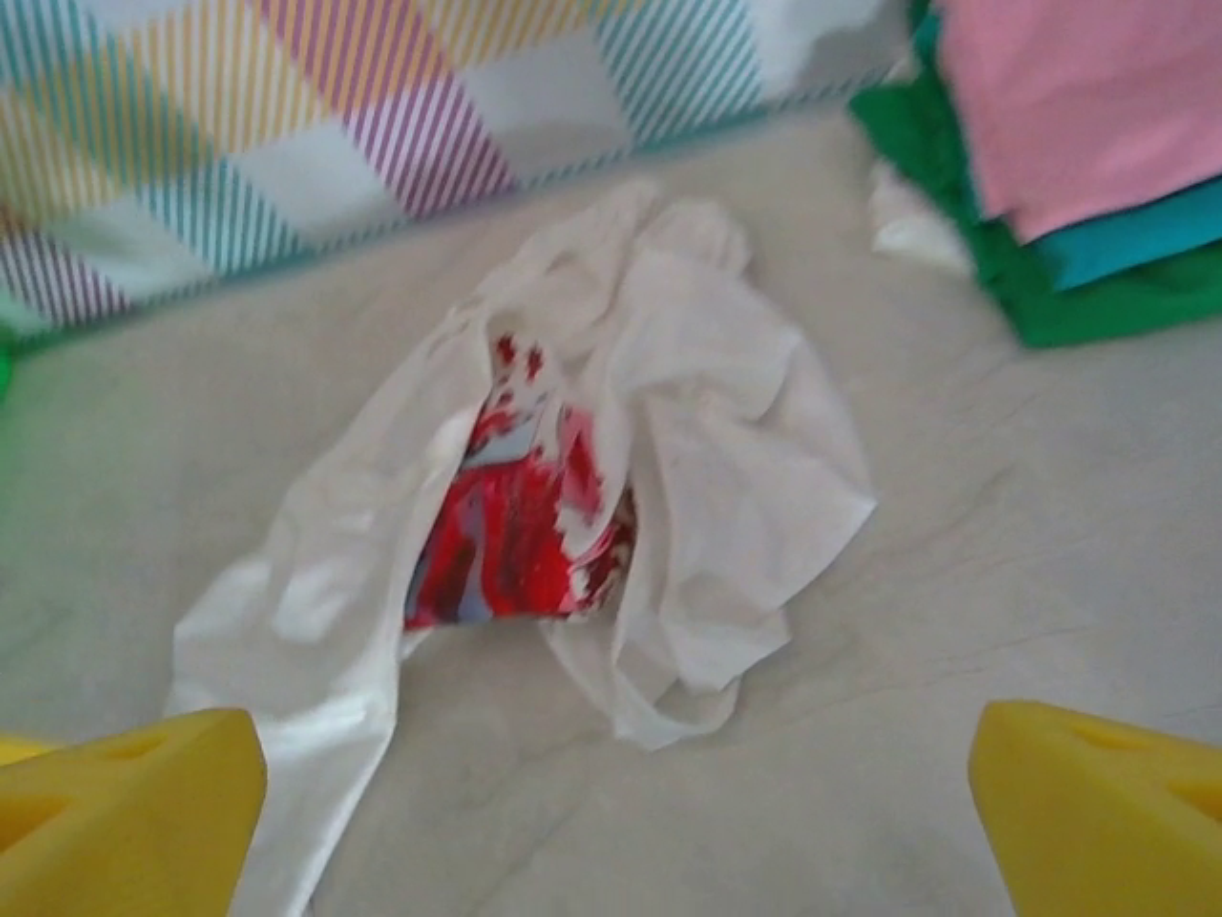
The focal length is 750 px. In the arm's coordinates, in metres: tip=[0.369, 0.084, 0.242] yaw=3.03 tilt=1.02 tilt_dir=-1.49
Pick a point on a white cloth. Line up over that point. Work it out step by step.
White cloth: at (718, 411)
Where the gripper would land: (799, 846)
Gap right in the picture ≈ -0.012 m
Gap up in the picture ≈ 0.190 m
Picture right, in the arm's axes = (cos(yaw), sin(yaw)) = (cos(3.03), sin(3.03)) = (-0.994, 0.111)
Picture up, in the arm's axes = (-sin(yaw), cos(yaw)) = (-0.111, -0.994)
Move = gap right × picture right + gap up × picture up = -0.012 × (-0.994, 0.111) + 0.190 × (-0.111, -0.994) = (-0.009, -0.190) m
New position = tip + move = (0.369, 0.084) + (-0.009, -0.190) = (0.360, -0.106) m
Length of the move = √((-0.009)² + (-0.190)²) = 0.190 m
Already lined up (within 0.02 m)? 0.190 ≥ 0.02, so no
